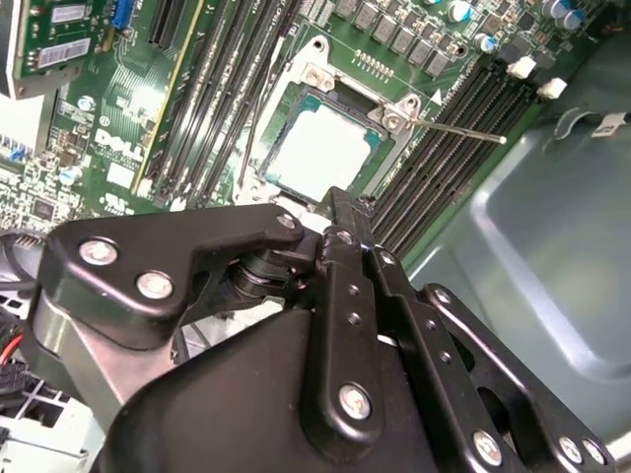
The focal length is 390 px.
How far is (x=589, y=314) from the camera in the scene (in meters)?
0.14

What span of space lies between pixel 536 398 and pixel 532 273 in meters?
0.10

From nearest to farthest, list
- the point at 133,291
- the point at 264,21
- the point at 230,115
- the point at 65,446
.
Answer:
the point at 133,291 < the point at 264,21 < the point at 230,115 < the point at 65,446

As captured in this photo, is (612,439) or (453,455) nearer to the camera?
(453,455)

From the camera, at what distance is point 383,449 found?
0.210ft

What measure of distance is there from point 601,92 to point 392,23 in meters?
0.10

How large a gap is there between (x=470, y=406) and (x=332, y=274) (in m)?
0.04

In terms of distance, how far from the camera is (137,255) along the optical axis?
72 mm

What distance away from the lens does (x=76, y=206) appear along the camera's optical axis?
235mm

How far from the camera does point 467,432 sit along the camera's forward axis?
6.7 cm

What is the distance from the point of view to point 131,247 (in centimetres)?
7.3

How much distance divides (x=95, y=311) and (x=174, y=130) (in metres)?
0.16

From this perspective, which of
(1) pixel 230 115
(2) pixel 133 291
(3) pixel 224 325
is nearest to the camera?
(2) pixel 133 291

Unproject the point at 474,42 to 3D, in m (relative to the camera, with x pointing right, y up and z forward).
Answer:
(0.078, 0.093, 0.187)

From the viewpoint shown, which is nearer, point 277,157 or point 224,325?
point 277,157

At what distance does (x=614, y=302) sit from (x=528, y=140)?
0.11m

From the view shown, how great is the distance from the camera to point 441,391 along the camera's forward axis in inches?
2.91

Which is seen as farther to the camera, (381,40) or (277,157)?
(277,157)

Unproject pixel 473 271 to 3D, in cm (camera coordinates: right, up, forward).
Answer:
(8.4, -2.0, 20.5)

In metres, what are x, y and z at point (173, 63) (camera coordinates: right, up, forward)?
(-0.070, 0.085, 0.193)

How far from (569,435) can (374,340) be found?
5.0cm

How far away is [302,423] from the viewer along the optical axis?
0.06 m

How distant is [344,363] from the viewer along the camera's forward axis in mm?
69
